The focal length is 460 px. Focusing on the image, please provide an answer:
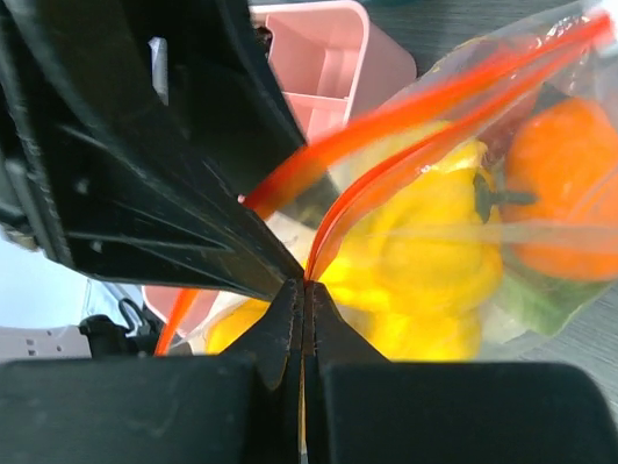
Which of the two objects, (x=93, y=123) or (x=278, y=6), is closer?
(x=93, y=123)

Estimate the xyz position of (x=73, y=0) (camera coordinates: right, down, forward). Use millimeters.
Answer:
(-43, -42, 83)

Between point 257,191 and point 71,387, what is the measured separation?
122mm

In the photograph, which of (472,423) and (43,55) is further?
(43,55)

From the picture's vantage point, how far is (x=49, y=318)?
30.92 inches

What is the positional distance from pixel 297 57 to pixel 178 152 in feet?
1.057

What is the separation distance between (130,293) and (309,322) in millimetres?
640

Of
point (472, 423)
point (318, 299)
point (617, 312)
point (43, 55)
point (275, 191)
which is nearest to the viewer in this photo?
point (472, 423)

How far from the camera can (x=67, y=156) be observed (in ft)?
0.380

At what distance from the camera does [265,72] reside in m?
0.145

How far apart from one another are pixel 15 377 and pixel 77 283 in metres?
0.856

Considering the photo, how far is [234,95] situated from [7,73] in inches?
2.67

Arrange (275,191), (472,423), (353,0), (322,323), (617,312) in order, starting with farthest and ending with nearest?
(353,0)
(617,312)
(275,191)
(322,323)
(472,423)

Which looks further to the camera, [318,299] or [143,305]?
[143,305]

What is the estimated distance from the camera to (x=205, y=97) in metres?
0.150

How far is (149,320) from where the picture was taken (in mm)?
625

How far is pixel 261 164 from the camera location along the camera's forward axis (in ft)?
0.535

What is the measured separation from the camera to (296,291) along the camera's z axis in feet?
0.435

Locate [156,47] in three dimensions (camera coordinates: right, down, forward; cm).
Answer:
(-4.8, -5.8, 14.2)

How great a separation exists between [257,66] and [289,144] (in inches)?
1.05

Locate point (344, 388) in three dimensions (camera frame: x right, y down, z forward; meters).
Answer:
(0.003, 0.012, 0.034)

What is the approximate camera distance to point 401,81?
34.7cm

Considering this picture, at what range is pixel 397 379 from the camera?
0.112 ft
